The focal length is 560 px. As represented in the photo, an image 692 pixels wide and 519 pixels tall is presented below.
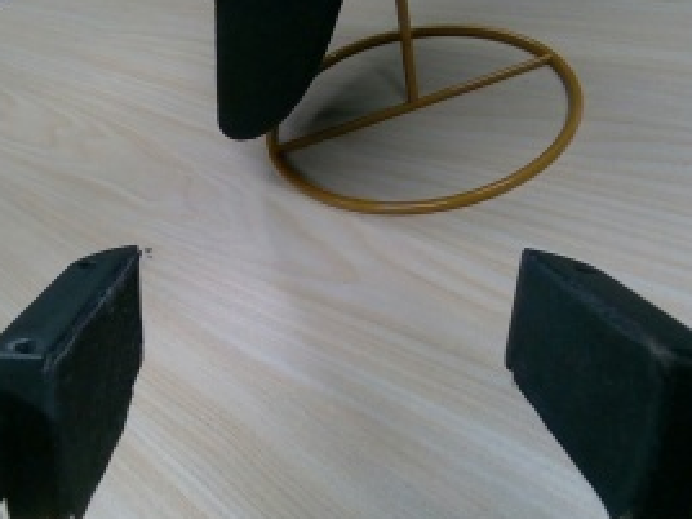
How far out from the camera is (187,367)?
0.715 feet

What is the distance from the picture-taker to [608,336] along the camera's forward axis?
0.267ft

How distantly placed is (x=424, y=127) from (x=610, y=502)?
231mm

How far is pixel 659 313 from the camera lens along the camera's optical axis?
82 mm

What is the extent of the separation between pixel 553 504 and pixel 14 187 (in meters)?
0.324

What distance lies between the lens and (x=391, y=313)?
0.221 m

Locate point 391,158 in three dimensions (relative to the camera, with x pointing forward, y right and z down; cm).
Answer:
(27.9, 2.1, -5.0)

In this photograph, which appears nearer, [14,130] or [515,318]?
[515,318]

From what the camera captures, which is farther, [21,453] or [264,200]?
[264,200]

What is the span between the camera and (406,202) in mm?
252

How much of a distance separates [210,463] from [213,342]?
5.0cm

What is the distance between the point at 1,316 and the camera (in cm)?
25.2

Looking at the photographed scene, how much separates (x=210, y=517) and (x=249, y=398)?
0.138ft

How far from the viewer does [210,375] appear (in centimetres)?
21.4

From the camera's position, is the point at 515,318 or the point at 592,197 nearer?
the point at 515,318

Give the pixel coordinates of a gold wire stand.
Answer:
[427, 125]

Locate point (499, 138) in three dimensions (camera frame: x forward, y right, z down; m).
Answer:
(0.275, 0.072, -0.058)

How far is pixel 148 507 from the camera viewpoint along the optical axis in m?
0.184
